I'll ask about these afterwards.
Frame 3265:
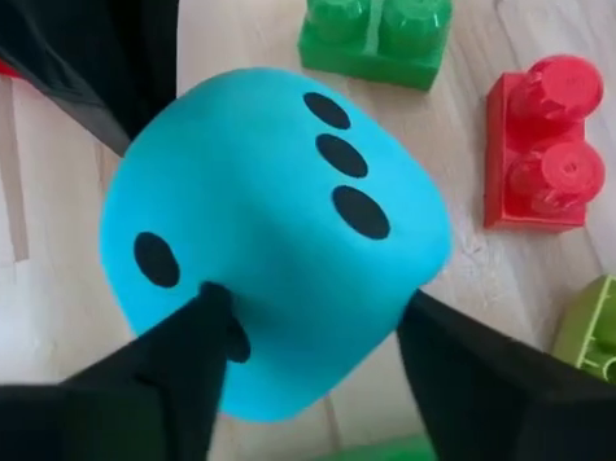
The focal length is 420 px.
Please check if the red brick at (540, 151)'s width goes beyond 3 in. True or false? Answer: False
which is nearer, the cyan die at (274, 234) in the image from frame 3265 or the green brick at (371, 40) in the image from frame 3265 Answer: The cyan die
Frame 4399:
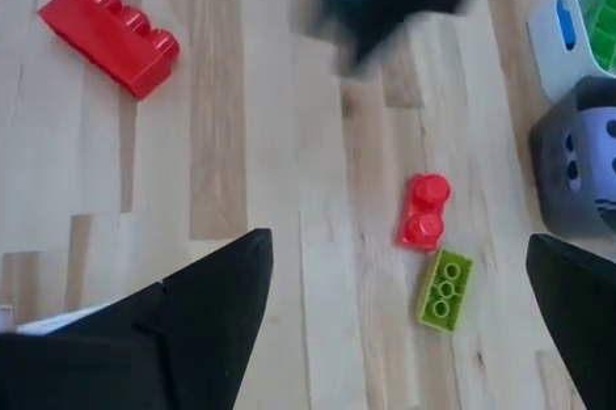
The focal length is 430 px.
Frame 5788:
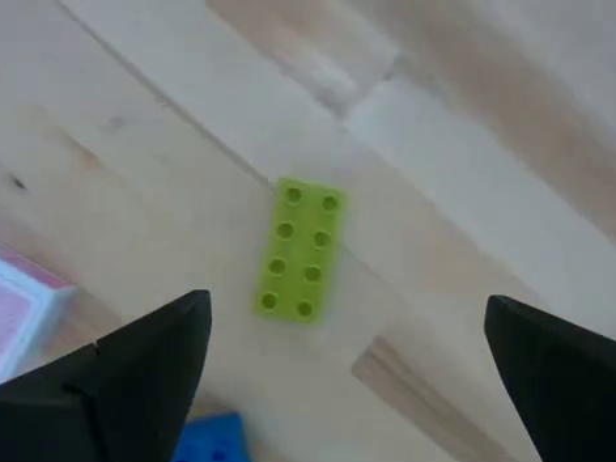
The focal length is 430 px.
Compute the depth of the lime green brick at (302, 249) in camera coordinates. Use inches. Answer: 7.8 in
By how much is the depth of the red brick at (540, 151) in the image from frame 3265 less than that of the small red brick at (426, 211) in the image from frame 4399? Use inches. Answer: 8.2 in
